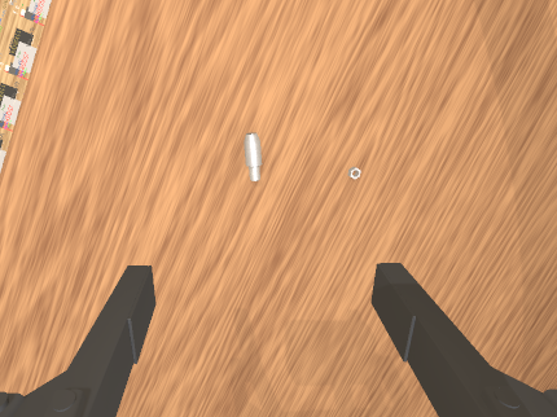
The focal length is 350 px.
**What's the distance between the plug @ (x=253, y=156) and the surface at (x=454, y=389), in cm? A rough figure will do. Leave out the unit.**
21

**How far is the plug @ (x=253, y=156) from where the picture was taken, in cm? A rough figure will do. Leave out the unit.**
28

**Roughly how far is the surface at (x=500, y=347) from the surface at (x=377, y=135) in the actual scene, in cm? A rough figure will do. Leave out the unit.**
34

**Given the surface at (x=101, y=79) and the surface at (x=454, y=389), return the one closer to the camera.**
surface at (x=454, y=389)

